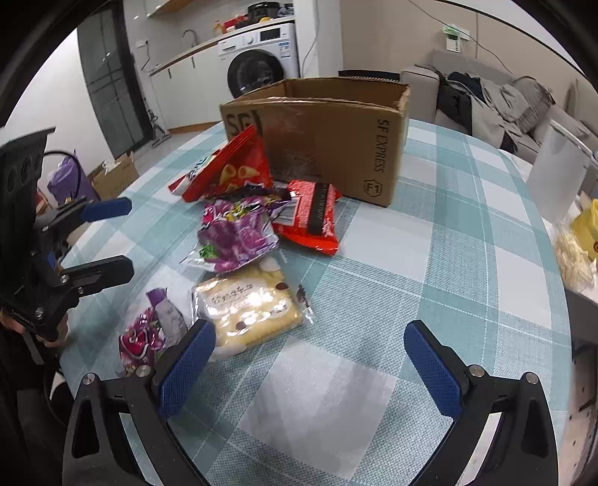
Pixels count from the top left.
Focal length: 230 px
Which is nearer to the camera, would you say: the smaller purple candy bag or the spot at pixel x=256, y=64? It may not be in the frame, in which case answer 'can't see it'.
Answer: the smaller purple candy bag
Point to the cookie packet, then give the depth in mm. It may not be in the frame, in which case answer 'can't see it'.
Answer: x=249, y=305, 134 mm
